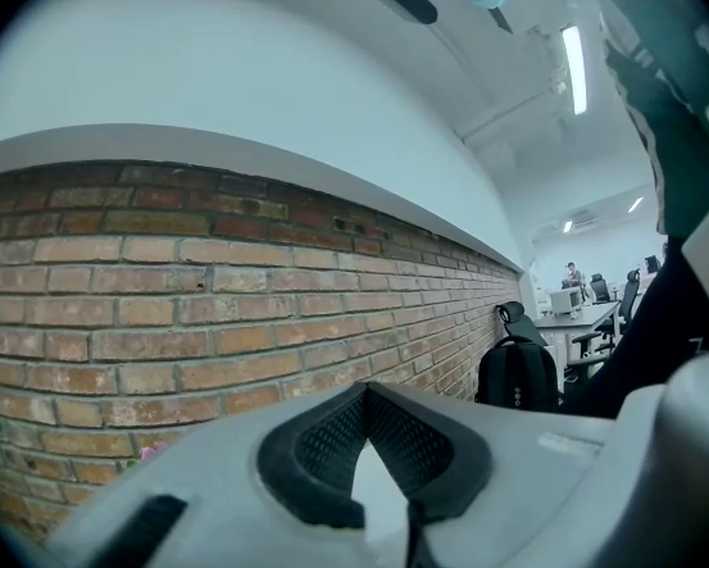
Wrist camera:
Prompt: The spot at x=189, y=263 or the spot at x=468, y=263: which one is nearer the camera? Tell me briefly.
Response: The spot at x=189, y=263 sits closer.

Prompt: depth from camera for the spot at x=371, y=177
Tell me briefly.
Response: Looks like 46.9 centimeters.

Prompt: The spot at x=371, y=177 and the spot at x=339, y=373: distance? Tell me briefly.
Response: Looks like 50.2 centimeters.

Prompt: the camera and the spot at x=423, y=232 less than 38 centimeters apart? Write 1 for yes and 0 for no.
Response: 0

